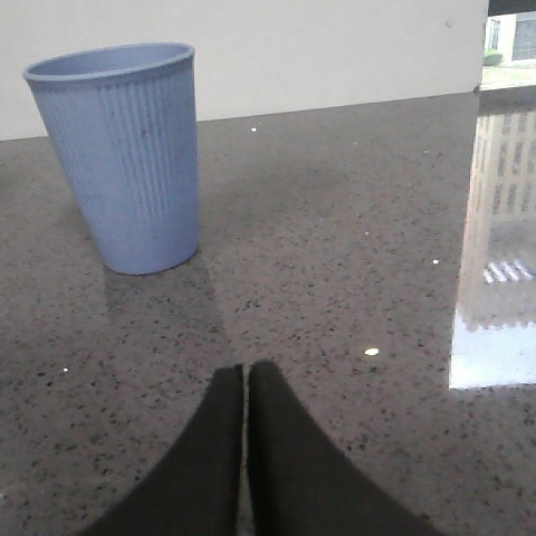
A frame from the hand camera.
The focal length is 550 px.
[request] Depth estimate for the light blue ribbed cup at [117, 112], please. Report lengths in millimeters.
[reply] That's 240 mm.
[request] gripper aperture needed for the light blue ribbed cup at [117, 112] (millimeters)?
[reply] roughly 66 mm
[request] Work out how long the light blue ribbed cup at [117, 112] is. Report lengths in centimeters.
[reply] About 12.1 cm, I think.
